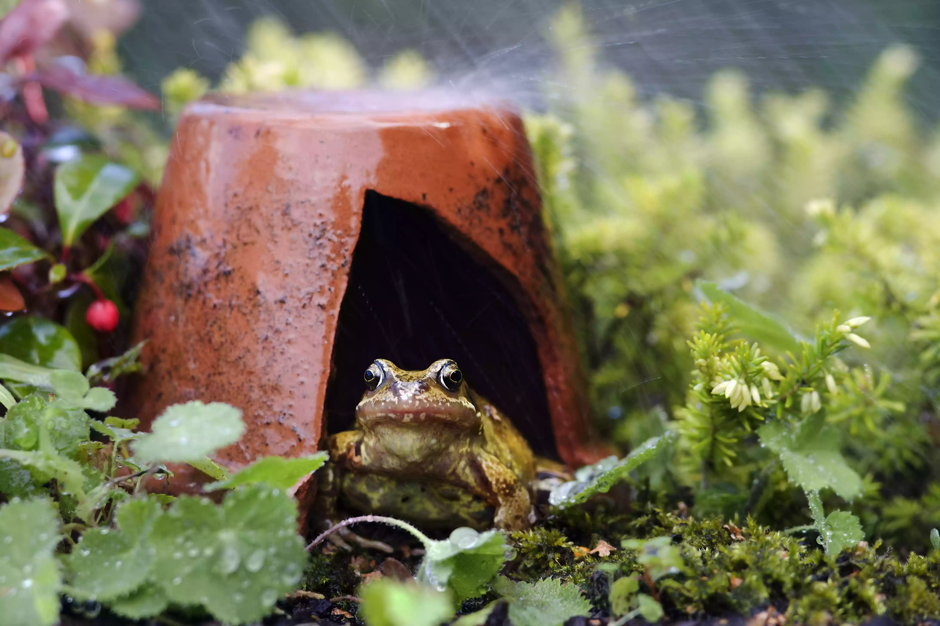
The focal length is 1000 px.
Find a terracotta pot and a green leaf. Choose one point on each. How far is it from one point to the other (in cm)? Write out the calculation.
Terracotta pot: at (353, 265), depth ≈ 23.4 cm
Green leaf: at (272, 472), depth ≈ 19.5 cm
Difference across the image ≈ 4.4 cm
Depth difference = 23.4 − 19.5 = 3.9 cm
Straight-line distance = √(difference across the image² + depth difference²) = √(4.4² + 3.9²) = 5.9 cm
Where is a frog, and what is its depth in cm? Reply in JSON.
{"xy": [432, 454], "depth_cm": 23.4}
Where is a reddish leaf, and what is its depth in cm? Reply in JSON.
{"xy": [96, 88], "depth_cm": 30.1}
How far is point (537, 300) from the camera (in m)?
0.259
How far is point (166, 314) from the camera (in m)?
0.253
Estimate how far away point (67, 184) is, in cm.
27.7
